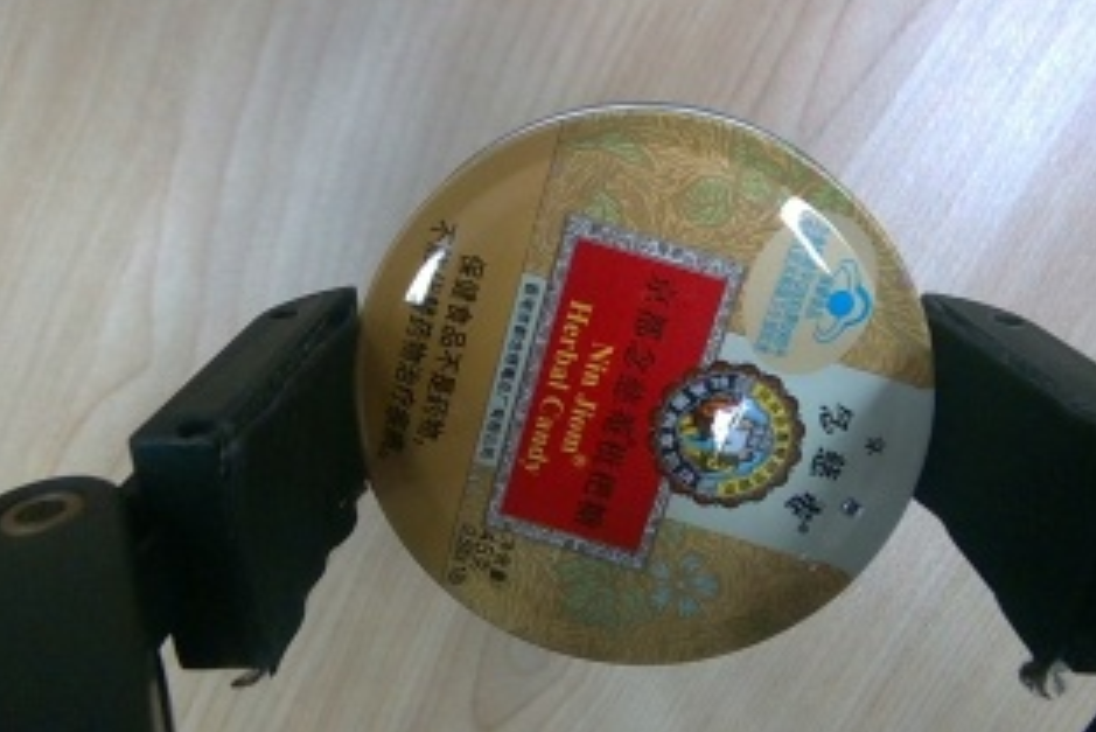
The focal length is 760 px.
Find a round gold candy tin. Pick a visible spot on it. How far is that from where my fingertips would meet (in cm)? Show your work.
Where the fingertips would meet: pixel (628, 366), depth ≈ 11.4 cm
Round gold candy tin: pixel (649, 376), depth ≈ 8.6 cm
Forward = object depth − fingertip depth = 8.6 − 11.4 = -2.8 cm
Right of the fingertips ≈ 0.0 cm
Down from the fingertips ≈ -0.1 cm
Straight-line distance = √(forward² + right² + down²) = √((-2.8)² + 0.0² + (-0.1)²) = 2.8 cm
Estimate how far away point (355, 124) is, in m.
0.178
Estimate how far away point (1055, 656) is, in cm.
7.2
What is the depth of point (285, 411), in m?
0.075
